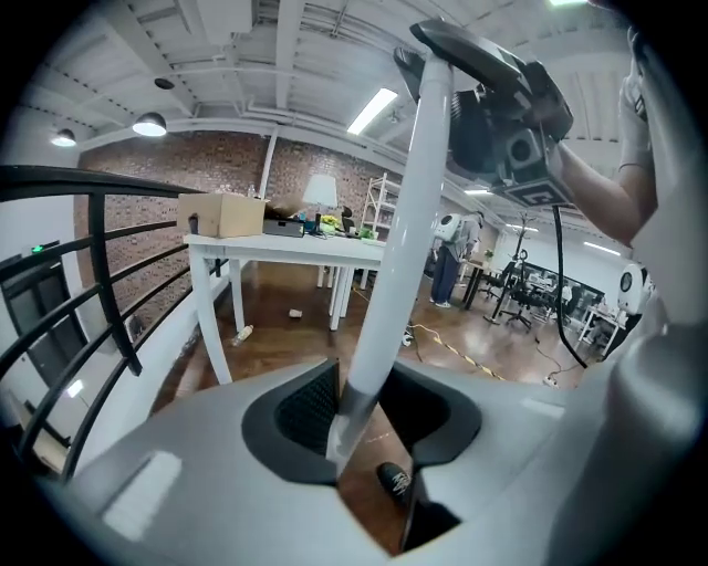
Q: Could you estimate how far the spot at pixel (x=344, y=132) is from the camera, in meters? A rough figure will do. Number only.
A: 2.64
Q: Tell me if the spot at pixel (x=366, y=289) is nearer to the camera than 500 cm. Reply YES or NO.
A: YES
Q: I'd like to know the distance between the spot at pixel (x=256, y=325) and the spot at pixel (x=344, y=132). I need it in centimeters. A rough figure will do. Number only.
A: 359
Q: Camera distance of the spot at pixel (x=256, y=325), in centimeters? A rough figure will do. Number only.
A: 120
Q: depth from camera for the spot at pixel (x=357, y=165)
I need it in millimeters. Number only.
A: 3252
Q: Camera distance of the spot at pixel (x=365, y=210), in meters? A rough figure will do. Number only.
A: 3.61
